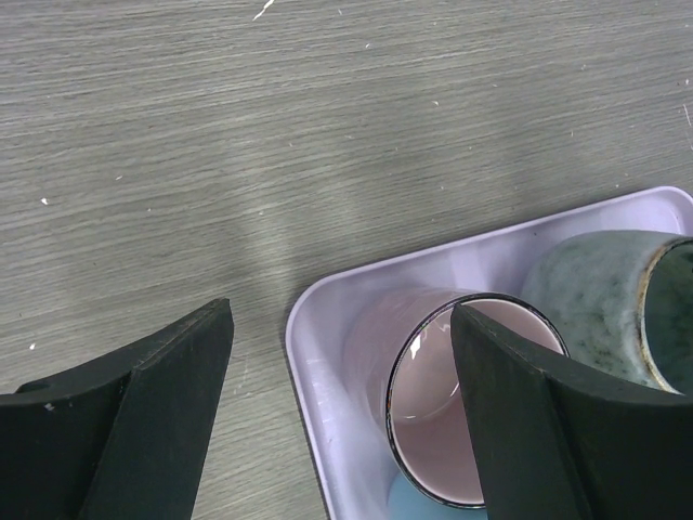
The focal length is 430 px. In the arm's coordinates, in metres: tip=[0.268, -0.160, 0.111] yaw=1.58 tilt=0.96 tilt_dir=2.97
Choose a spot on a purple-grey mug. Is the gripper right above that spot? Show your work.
Purple-grey mug: pixel (433, 423)
Spot straight below the gripper: (302, 300)
Offset right in the picture ≈ 0.077 m
Offset up in the picture ≈ -0.071 m
Picture right, in the arm's axes = (cos(yaw), sin(yaw)) = (cos(1.58), sin(1.58)) = (-0.009, 1.000)
Picture up, in the arm's axes = (-sin(yaw), cos(yaw)) = (-1.000, -0.009)
Move = offset right × picture right + offset up × picture up = 0.077 × (-0.009, 1.000) + (-0.071) × (-1.000, -0.009) = (0.070, 0.078) m
Goal = tip + move = (0.268, -0.160) + (0.070, 0.078) = (0.338, -0.082) m
Distance to move = √(0.070² + 0.078²) = 0.105 m
Lined up (within 0.02 m)? 0.105 ≥ 0.02, so no
